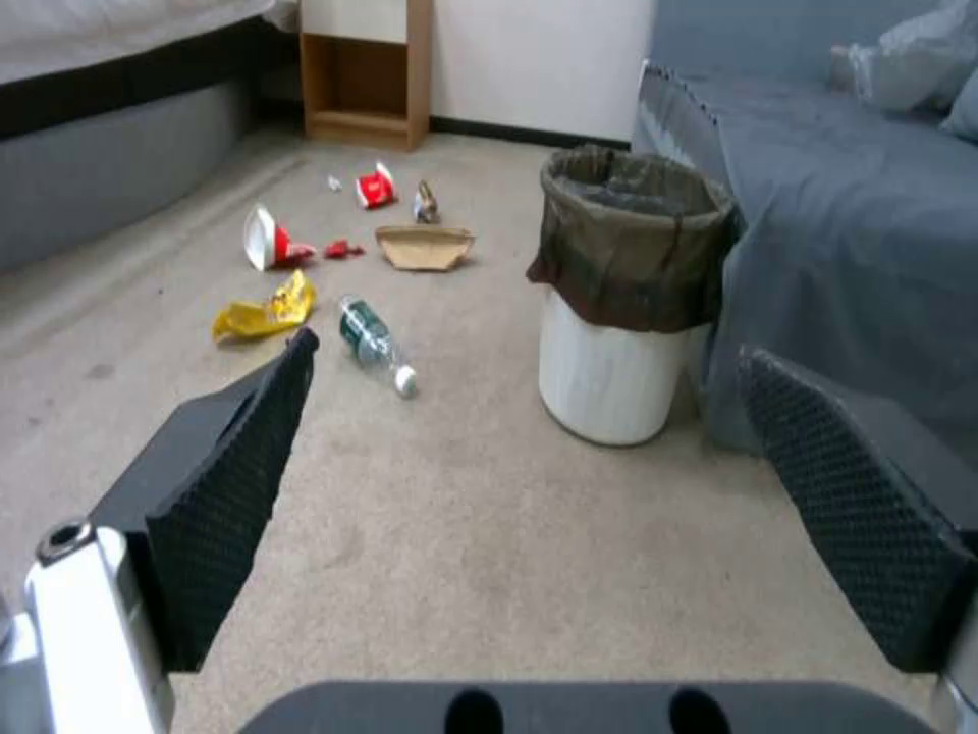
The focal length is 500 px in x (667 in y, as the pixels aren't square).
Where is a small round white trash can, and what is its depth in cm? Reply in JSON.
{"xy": [609, 378], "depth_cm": 64.2}
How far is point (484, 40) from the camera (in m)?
1.855
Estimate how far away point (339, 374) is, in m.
0.766
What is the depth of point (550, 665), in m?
0.448
